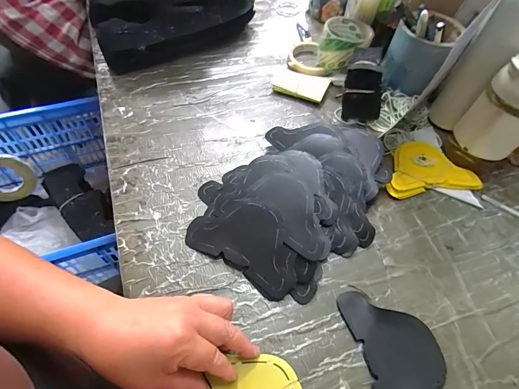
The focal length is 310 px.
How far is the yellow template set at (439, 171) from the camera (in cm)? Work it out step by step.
Opposite edges: (385, 188), (478, 176)
Physical span ≈ 14.2 cm
Span in the image = sqrt((478 - 385)^2 + (188 - 176)^2) = 94 px
Distance = focal length * physical span / span in the image = 310 * 14.2 / 94 = 46.8 cm
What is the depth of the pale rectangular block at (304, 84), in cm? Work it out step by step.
Opposite edges: (271, 80), (326, 91)
Physical span ≈ 10.1 cm
Span in the image = sqrt((326 - 271)^2 + (91 - 80)^2) = 56 px
Distance = focal length * physical span / span in the image = 310 * 10.1 / 56 = 55.9 cm
